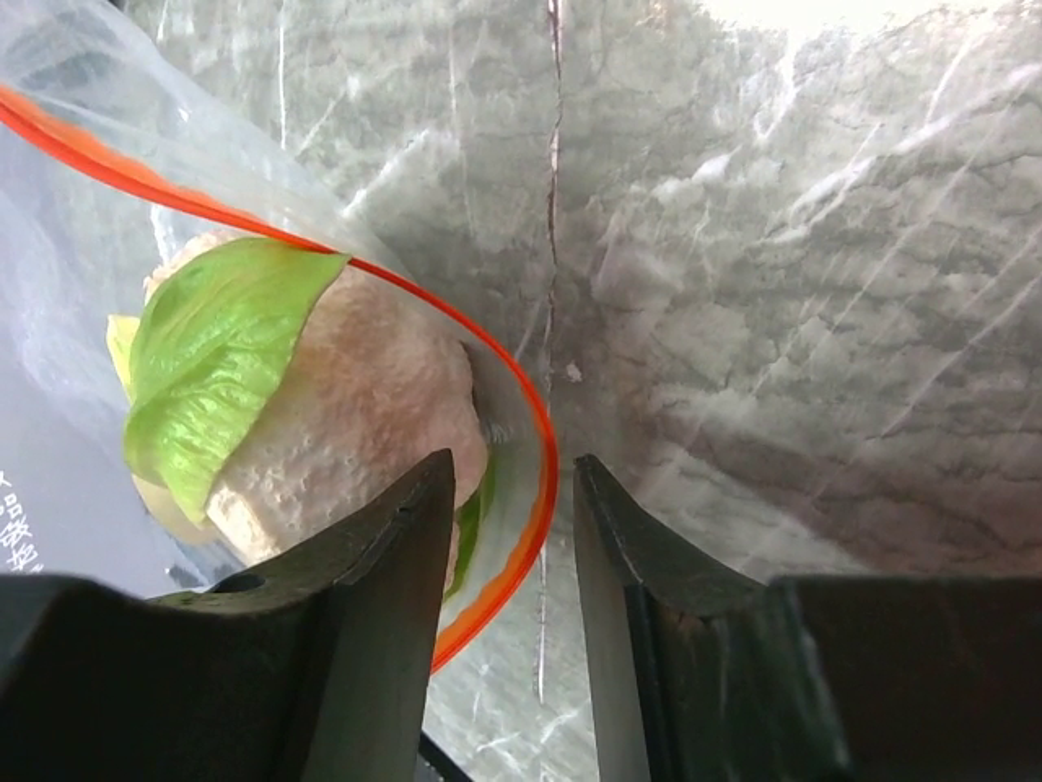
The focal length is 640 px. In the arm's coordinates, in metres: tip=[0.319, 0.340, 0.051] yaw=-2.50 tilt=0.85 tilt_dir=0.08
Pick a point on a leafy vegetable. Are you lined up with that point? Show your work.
Leafy vegetable: pixel (218, 333)
Going straight down, the gripper lands at: (605, 415)
Offset right in the image ≈ -0.025 m
Offset up in the image ≈ 0.040 m
Image right, in the arm's axes = (cos(yaw), sin(yaw)) = (cos(-2.50), sin(-2.50)) = (-0.801, -0.598)
Image up, in the arm's axes = (-sin(yaw), cos(yaw)) = (0.598, -0.801)
Move = offset right · image right + offset up · image up = -0.025 · (-0.801, -0.598) + 0.040 · (0.598, -0.801) = (0.044, -0.017) m
Target = tip + move = (0.319, 0.340) + (0.044, -0.017) = (0.363, 0.323) m
Length of the move = √(0.044² + (-0.017)²) = 0.047 m
Lined up (within 0.02 m)? 0.047 ≥ 0.02, so no
